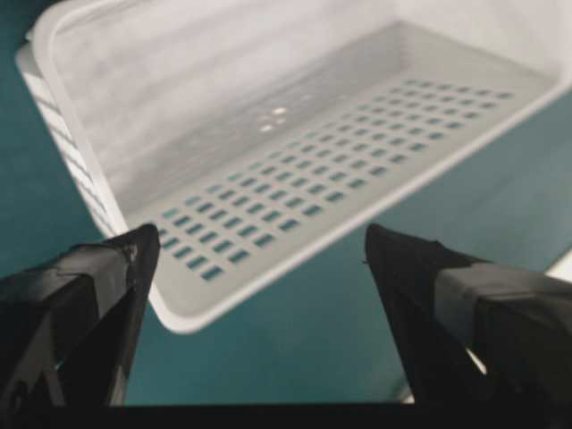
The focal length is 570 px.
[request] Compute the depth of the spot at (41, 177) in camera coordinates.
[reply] Looks like 32.1 cm.
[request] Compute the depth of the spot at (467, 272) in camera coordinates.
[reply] Looks like 11.4 cm.
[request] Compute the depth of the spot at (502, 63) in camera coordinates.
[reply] Looks like 37.8 cm.
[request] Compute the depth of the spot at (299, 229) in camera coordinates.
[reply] Looks like 28.9 cm.
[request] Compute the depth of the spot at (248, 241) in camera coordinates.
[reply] Looks like 29.2 cm.
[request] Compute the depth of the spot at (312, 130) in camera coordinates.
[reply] Looks like 38.7 cm.
